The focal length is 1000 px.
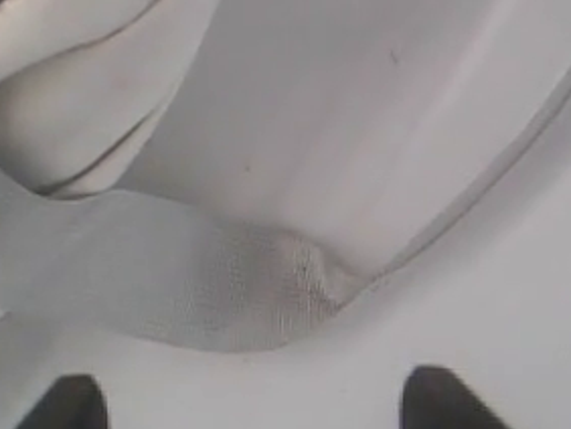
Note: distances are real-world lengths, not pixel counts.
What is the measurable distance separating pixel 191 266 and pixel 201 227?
0.037 ft

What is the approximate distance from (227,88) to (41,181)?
0.243ft

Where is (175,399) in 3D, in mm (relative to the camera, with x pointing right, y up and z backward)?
(-32, -54, -288)

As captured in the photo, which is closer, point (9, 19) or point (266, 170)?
point (9, 19)

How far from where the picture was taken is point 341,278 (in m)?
0.285

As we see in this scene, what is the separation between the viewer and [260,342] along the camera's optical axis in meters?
0.286

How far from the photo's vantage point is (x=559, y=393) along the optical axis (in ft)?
0.910

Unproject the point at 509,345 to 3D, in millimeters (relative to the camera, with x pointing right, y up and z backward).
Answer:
(61, -36, -280)

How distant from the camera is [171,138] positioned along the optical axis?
29.3 cm

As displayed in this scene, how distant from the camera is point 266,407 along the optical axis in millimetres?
285

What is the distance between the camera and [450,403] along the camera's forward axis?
0.349 ft

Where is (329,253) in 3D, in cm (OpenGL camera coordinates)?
(1.2, -1.1, -28.6)

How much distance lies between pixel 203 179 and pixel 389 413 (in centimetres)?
8.5

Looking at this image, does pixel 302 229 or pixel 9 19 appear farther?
pixel 302 229

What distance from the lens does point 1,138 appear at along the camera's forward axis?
0.229 meters

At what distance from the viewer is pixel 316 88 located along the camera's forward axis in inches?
11.39

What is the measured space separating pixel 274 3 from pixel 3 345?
0.426 feet

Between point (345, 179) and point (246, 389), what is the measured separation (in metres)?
0.067

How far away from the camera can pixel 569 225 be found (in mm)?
281

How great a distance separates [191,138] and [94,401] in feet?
0.613
